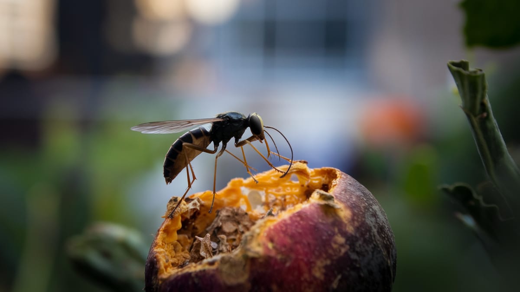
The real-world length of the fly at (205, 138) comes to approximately 2 centimeters.
